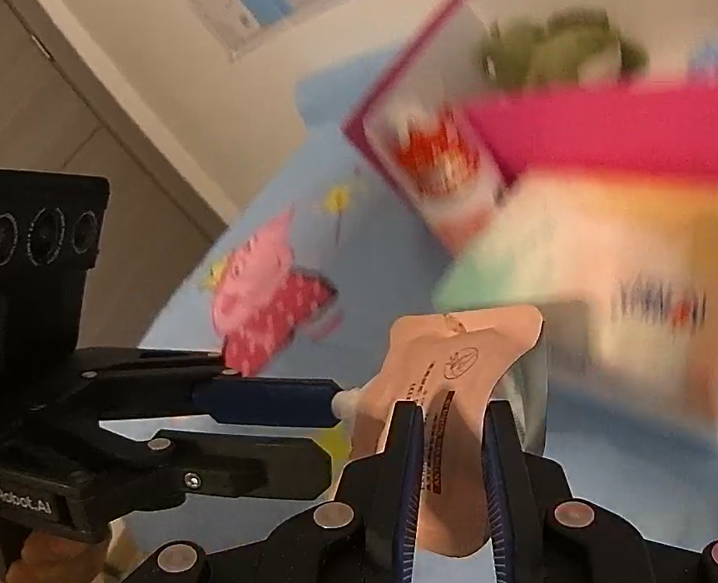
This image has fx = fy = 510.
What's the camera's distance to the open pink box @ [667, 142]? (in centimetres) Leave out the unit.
16.9
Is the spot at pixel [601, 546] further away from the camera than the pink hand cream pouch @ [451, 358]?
No
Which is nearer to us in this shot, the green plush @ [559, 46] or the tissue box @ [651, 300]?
tissue box
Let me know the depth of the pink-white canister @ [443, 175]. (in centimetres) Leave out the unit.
22.4
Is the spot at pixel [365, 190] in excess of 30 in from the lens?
No
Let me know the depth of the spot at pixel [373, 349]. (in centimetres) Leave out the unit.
30.9
